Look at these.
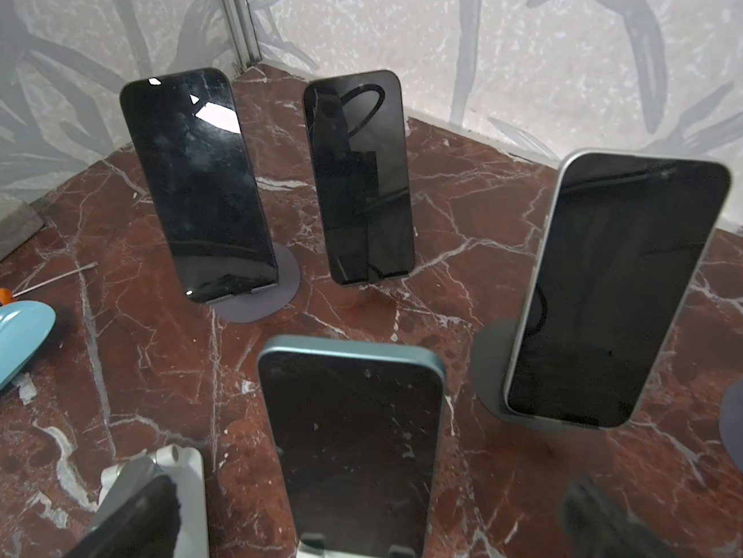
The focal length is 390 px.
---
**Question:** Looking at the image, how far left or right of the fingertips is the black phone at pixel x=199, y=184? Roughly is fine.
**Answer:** 0.11 metres to the left

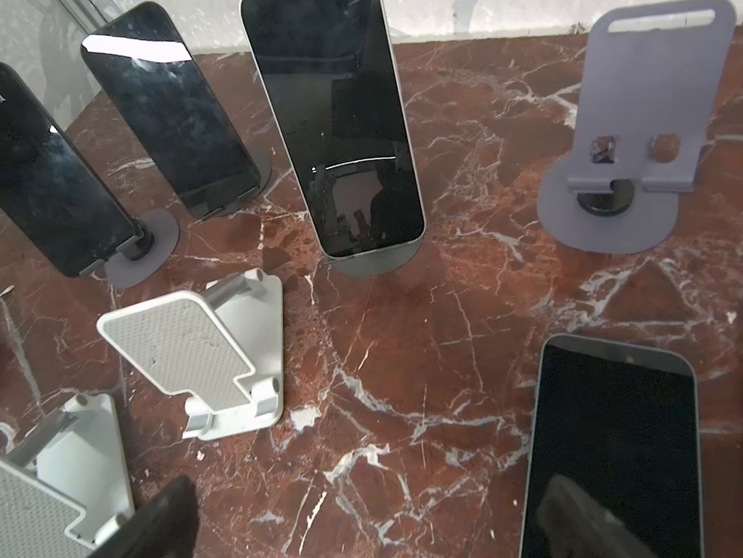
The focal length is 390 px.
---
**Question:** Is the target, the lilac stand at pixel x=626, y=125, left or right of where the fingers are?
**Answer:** right

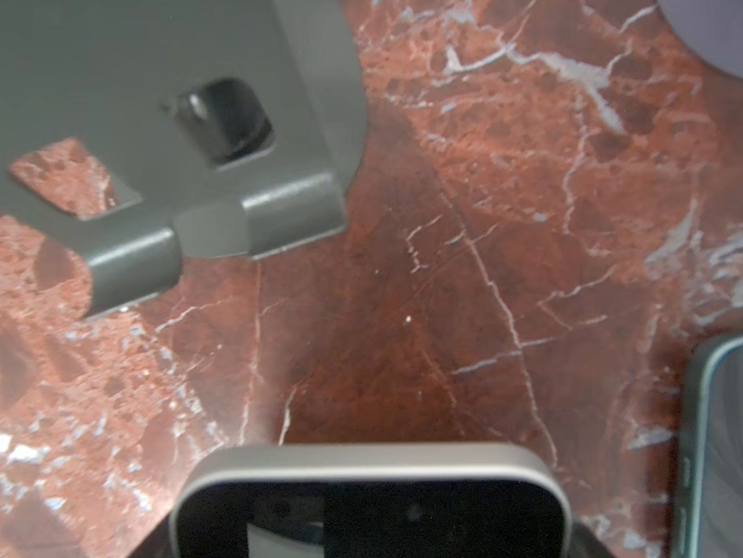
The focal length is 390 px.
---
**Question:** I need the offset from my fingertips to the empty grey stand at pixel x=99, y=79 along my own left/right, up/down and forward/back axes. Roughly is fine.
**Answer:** 0.04 metres to the left, 0.09 metres up, 0.00 metres back

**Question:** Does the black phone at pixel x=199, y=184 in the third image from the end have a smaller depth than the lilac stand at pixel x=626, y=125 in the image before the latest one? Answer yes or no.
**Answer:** no

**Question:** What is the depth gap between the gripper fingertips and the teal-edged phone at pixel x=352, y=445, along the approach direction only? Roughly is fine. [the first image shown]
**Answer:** 0.05 metres

